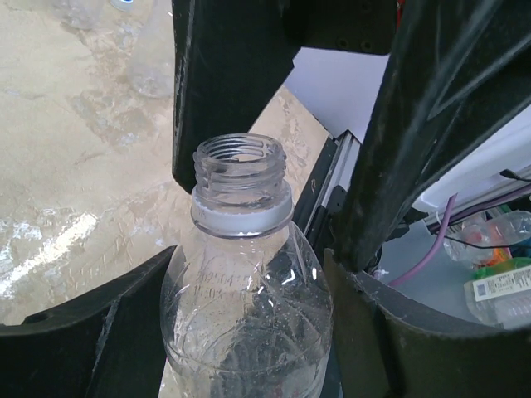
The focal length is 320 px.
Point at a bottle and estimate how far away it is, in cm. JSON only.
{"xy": [246, 300], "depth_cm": 9.6}
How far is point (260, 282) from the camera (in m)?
0.10
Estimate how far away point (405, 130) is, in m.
0.06
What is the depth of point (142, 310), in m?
0.10
